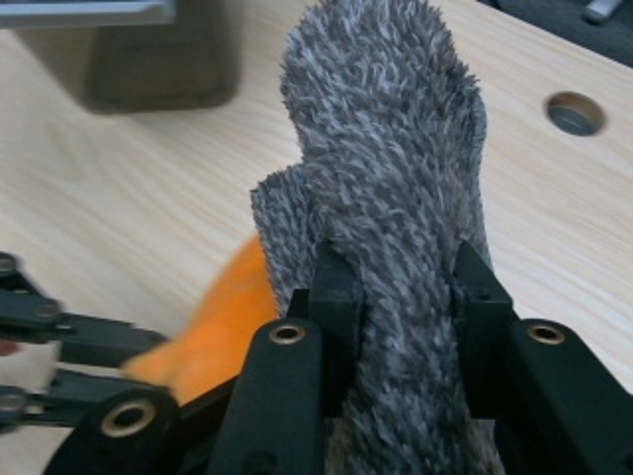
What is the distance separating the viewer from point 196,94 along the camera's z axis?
0.33 m

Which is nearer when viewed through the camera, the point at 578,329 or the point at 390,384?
the point at 390,384

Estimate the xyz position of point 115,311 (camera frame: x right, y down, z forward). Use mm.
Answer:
(-116, 43, 262)

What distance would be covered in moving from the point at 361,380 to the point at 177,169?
267mm

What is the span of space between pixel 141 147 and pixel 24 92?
114 millimetres

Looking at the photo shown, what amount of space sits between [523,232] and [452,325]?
23.2 cm

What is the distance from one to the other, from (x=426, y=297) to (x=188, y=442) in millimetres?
44

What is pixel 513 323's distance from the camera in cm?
7.0

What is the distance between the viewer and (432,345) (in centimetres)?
7.5

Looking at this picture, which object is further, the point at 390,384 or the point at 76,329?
the point at 76,329

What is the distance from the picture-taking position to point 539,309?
251 millimetres

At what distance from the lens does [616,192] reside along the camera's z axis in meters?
0.29

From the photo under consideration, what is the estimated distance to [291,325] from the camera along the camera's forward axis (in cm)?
7.3

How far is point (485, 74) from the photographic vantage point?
35.2cm

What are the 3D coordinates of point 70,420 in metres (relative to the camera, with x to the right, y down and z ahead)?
(-0.082, 0.062, 0.152)

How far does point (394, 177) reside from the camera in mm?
80

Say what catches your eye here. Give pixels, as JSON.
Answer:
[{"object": "orange plush", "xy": [224, 317]}]
